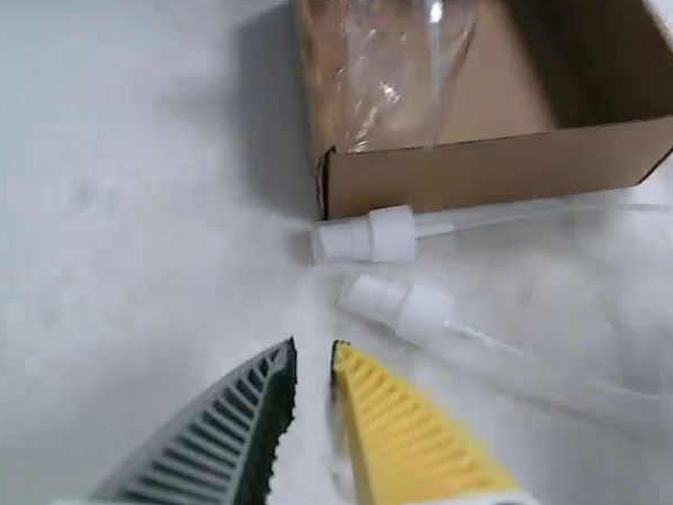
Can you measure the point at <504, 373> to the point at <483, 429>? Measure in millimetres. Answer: approx. 25 millimetres
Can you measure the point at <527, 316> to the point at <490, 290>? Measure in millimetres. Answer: approx. 19 millimetres
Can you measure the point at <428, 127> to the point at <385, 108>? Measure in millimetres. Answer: approx. 26 millimetres
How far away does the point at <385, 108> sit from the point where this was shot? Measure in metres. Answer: approx. 0.277 metres
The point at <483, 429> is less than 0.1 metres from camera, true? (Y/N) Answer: N
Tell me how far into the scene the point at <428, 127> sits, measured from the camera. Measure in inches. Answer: approx. 10.8 inches
